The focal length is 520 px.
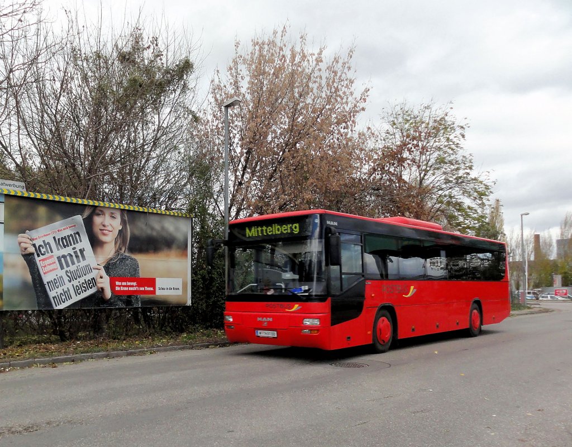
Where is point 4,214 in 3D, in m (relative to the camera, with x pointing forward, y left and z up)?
(11.27, 6.07, 0.20)

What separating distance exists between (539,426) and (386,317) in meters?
6.17

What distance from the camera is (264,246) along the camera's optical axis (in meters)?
11.0

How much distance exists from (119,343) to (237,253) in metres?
4.04

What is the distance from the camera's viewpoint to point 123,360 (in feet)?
35.9

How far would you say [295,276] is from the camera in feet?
34.1

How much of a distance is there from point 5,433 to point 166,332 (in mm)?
9586

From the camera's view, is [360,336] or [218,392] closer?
[218,392]

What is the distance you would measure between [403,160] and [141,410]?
20849 mm

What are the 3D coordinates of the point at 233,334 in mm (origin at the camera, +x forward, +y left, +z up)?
(11359, 1145, -2417)

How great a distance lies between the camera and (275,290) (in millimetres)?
10602

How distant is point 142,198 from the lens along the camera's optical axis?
16594 millimetres

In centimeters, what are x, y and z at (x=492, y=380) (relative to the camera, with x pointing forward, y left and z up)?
(838, -330, -252)

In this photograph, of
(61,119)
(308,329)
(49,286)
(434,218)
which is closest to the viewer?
(308,329)

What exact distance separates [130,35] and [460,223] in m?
19.6

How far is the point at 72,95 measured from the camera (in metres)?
15.2

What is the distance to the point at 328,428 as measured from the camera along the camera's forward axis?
553 centimetres

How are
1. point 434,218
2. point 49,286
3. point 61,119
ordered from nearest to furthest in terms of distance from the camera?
point 49,286 → point 61,119 → point 434,218

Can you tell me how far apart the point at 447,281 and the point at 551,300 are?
174 ft

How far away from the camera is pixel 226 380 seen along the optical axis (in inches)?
330

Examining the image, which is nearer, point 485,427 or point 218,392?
point 485,427

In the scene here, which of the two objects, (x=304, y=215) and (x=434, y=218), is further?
(x=434, y=218)

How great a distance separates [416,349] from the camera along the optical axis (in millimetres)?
12641
